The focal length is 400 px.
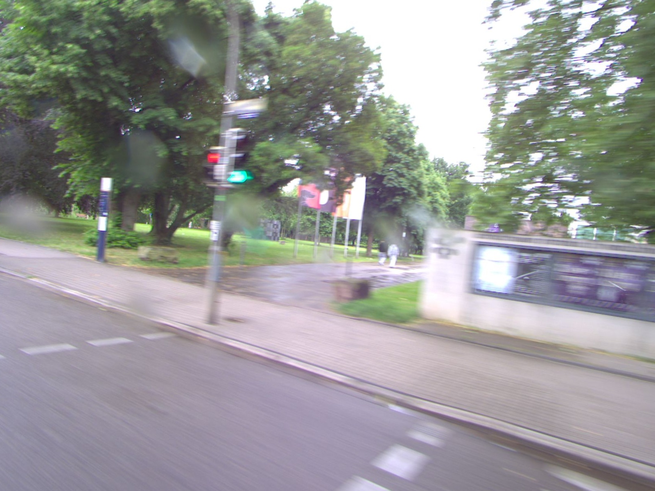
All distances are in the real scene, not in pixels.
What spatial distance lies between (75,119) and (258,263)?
30.1ft

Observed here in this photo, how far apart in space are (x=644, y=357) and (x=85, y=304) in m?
9.62

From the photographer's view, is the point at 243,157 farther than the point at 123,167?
No

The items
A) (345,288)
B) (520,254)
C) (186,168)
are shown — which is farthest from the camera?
(186,168)

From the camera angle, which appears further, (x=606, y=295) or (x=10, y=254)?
(x=10, y=254)

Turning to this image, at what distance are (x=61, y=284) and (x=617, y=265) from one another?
10.9 metres

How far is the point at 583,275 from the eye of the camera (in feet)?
22.6

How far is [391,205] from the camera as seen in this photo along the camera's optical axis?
114ft

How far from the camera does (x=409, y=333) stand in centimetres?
725

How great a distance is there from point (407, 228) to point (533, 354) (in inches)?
1509

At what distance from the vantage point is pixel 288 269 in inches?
667

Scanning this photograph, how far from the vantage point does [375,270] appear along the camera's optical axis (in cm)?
2269

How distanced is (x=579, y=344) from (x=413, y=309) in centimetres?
311

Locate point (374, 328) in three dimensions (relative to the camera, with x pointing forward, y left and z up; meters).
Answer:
(7.38, -0.87, -1.48)

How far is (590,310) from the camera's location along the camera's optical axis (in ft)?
22.1

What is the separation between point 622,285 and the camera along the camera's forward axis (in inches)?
259

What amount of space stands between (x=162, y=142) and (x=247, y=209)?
164 inches

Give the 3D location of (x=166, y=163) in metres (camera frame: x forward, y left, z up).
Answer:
(17.22, 6.72, 3.28)

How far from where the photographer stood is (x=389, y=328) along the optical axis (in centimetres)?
748

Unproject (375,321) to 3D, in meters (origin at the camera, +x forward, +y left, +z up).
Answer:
(7.78, -0.94, -1.43)

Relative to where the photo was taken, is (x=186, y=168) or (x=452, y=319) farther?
(x=186, y=168)

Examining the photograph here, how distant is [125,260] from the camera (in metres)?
13.6

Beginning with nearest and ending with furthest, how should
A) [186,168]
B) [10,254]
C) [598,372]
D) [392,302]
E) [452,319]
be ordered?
[598,372]
[452,319]
[392,302]
[10,254]
[186,168]
